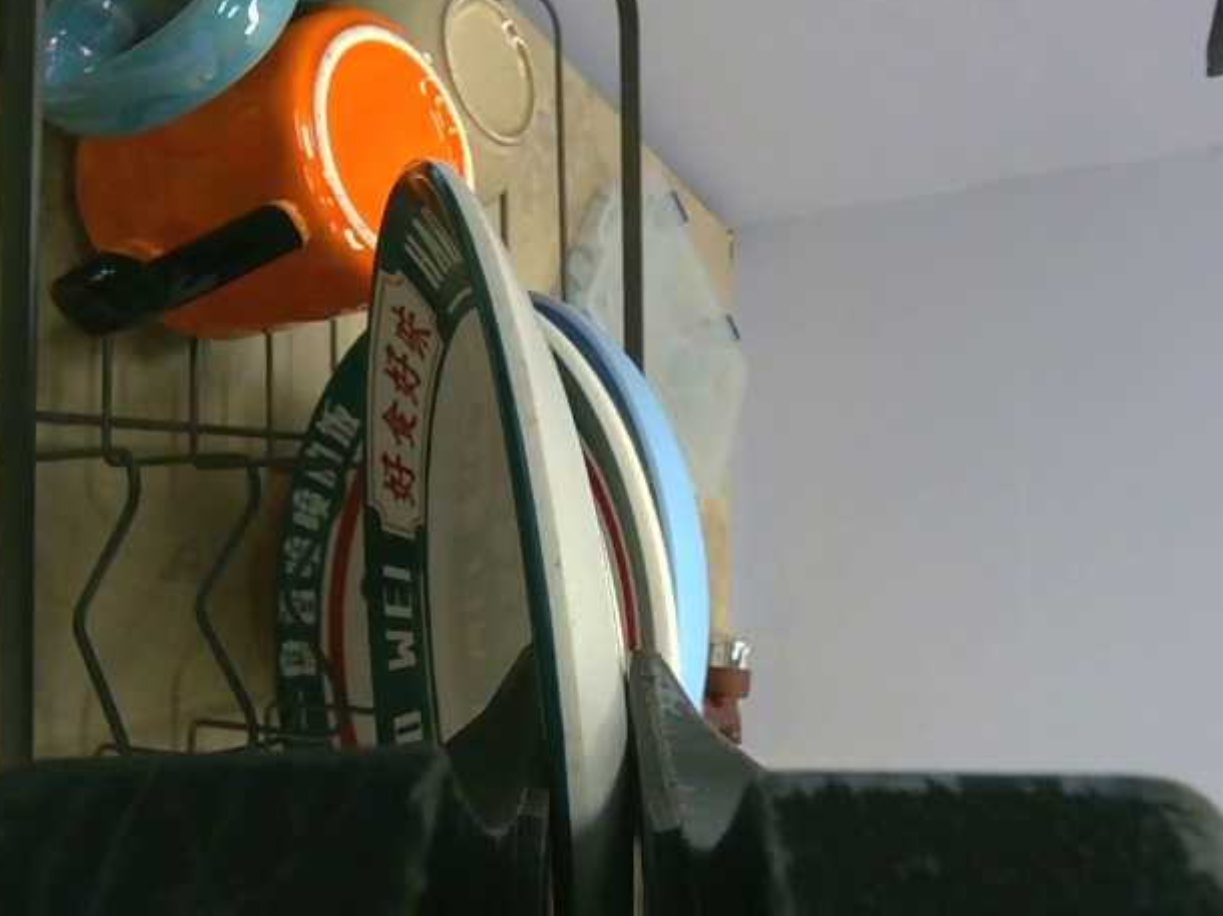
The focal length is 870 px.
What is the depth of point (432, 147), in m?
0.265
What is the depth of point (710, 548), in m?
0.727
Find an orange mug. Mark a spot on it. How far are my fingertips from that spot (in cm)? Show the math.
Where the fingertips would meet: pixel (599, 661), depth ≈ 14.6 cm
Orange mug: pixel (269, 155), depth ≈ 22.4 cm
Forward = object depth − fingertip depth = 22.4 − 14.6 = 7.8 cm
Right of the fingertips ≈ -8.7 cm
Down from the fingertips ≈ -11.1 cm
Distance = √(forward² + right² + down²) = √(7.8² + (-8.7)² + (-11.1)²) = 16.1 cm
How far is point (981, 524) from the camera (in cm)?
69.0
